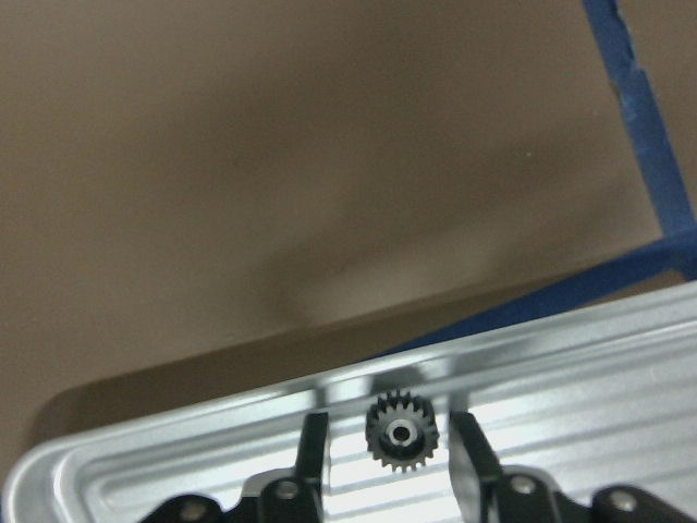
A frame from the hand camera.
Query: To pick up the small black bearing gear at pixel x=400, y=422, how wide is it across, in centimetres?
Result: 2.0 centimetres
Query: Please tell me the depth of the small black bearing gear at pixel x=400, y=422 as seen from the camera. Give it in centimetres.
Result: 14.6 centimetres
